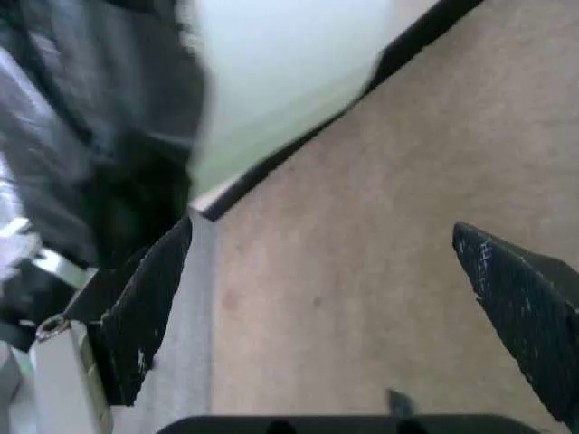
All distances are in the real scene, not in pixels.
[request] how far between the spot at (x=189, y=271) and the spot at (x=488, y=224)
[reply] 86.4 centimetres
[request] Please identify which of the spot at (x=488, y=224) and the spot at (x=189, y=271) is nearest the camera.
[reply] The spot at (x=488, y=224)
